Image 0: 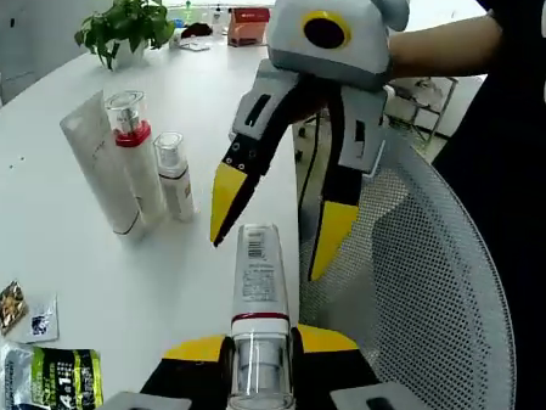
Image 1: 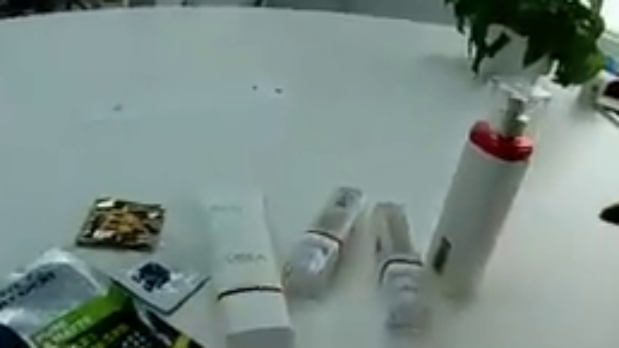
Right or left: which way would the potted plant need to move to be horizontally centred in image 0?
Right
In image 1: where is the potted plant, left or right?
Right
